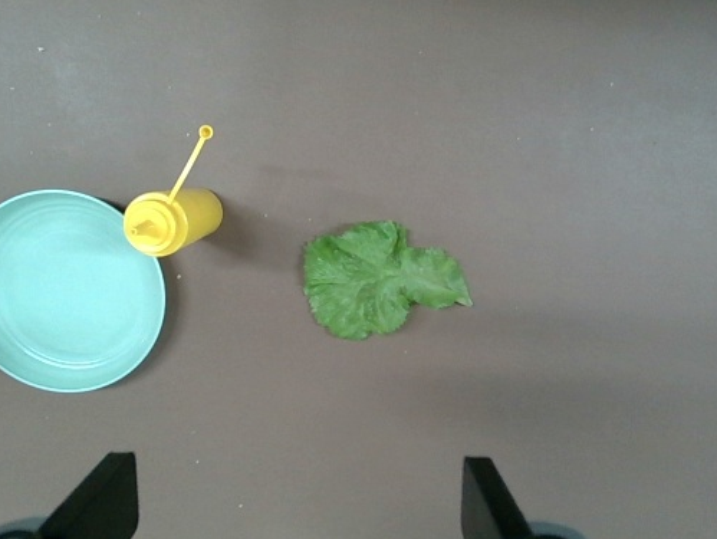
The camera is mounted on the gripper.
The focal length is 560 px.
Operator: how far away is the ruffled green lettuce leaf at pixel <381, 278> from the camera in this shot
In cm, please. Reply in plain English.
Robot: Along the camera's viewing axis, the ruffled green lettuce leaf at pixel <381, 278> is 55.0 cm out.
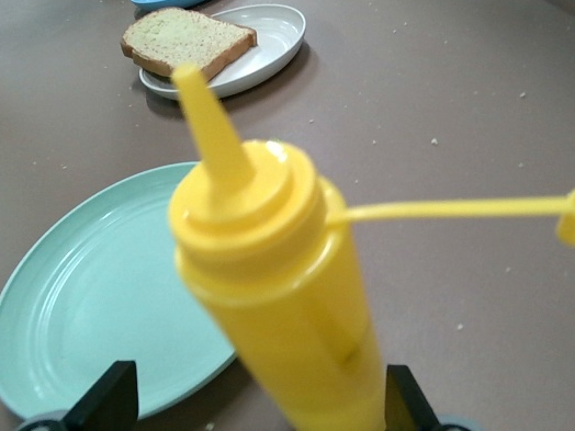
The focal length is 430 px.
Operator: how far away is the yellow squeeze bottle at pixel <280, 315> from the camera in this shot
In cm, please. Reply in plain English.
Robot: Along the camera's viewing axis, the yellow squeeze bottle at pixel <280, 315> is 9.8 cm out.
